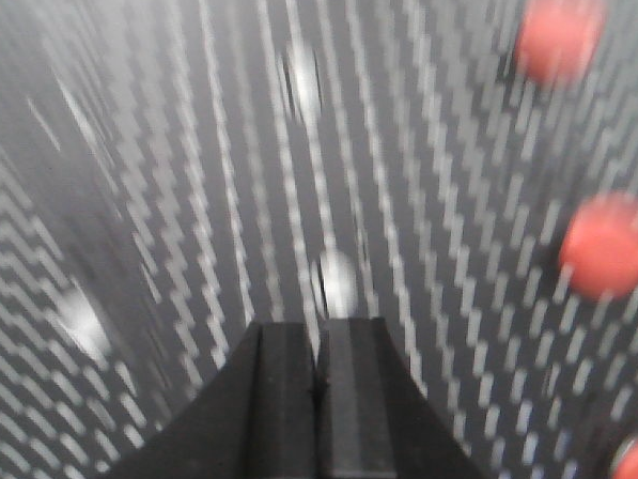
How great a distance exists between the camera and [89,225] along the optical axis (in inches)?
10.41

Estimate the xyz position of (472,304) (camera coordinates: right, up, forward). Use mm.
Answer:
(75, -32, 261)

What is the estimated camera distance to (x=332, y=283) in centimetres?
26.3

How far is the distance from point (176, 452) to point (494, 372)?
221mm

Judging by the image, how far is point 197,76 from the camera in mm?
262

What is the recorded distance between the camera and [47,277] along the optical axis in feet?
0.879

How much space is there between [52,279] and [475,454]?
8.86 inches

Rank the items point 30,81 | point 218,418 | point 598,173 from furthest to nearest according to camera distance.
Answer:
point 30,81 > point 598,173 > point 218,418

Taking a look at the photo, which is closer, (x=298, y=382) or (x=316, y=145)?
(x=298, y=382)

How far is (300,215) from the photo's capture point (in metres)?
0.262

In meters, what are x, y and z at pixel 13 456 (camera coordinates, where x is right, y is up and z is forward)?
(-0.154, -0.109, 0.270)

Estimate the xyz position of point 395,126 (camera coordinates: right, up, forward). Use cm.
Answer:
(3.9, 5.6, 26.3)

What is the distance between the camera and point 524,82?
0.260 metres

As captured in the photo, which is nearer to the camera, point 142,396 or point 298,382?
point 298,382

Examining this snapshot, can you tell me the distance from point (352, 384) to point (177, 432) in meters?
0.028

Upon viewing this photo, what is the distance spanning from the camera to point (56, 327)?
268 millimetres

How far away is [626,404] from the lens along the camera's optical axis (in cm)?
26.2

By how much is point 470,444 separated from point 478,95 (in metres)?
0.170

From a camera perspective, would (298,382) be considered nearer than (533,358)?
Yes

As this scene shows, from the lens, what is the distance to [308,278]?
26.4 cm

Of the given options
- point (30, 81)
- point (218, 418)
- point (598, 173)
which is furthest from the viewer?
point (30, 81)

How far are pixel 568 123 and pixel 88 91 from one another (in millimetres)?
238
